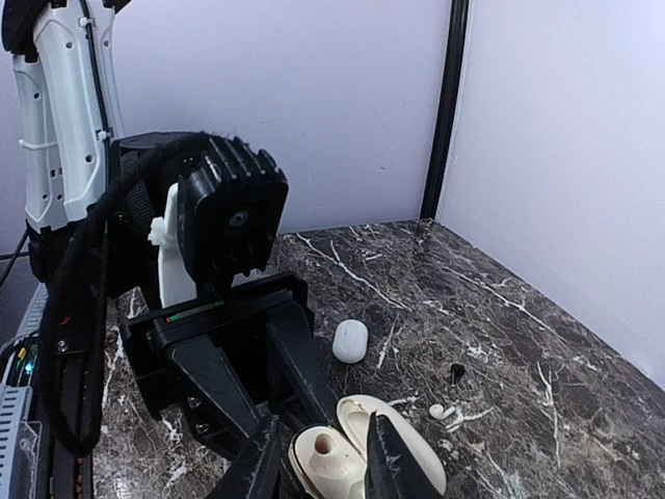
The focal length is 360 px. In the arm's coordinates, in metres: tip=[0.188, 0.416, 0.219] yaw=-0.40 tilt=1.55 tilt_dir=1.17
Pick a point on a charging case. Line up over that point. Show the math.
Charging case: pixel (328, 460)
Spot straight below the gripper: (315, 473)
Offset right in the picture ~ 0.004 m
Offset up in the picture ~ 0.005 m
Picture right, in the arm's axes = (cos(yaw), sin(yaw)) = (cos(-0.40), sin(-0.40)) = (0.921, -0.389)
Picture up, in the arm's axes = (-sin(yaw), cos(yaw)) = (0.389, 0.921)
Move = offset right * picture right + offset up * picture up = 0.004 * (0.921, -0.389) + 0.005 * (0.389, 0.921) = (0.006, 0.003) m
Goal = tip + move = (0.188, 0.416) + (0.006, 0.003) = (0.194, 0.419) m
Distance to move = sqrt(0.006**2 + 0.003**2) = 0.007 m
Lined up before the move (within 0.02 m)? 0.007 < 0.02, so yes
